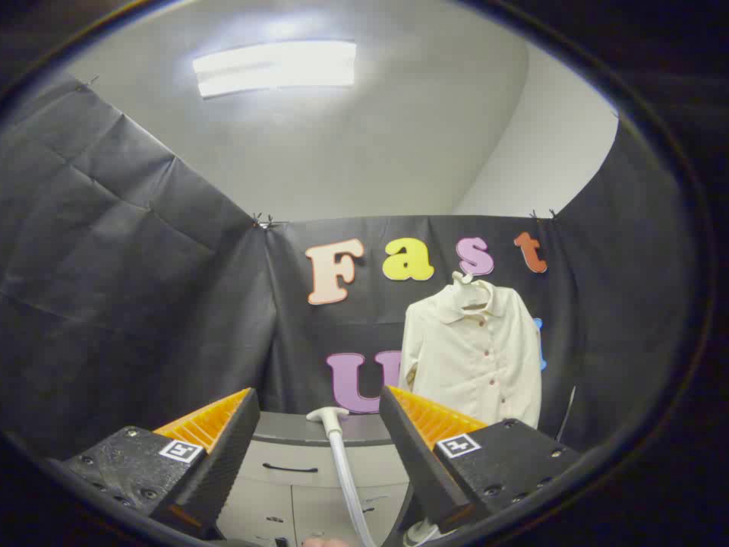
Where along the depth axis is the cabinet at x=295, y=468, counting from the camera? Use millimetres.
299
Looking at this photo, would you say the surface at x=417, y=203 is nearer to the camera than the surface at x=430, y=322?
nope
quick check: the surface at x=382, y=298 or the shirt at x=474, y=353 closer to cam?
shirt at x=474, y=353
